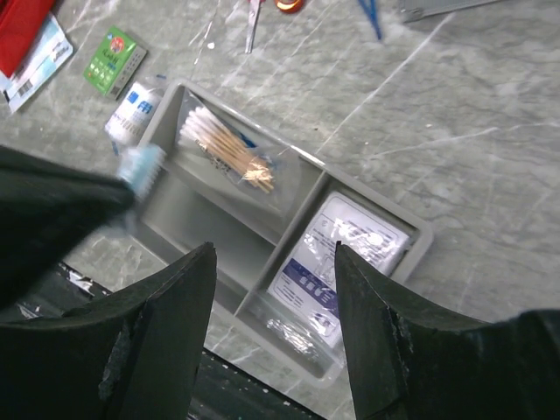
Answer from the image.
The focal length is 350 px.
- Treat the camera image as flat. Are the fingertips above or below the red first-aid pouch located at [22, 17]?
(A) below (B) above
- (A)
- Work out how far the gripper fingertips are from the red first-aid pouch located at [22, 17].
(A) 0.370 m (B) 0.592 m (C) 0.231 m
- (A)
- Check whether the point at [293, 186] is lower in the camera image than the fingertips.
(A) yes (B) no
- (B)
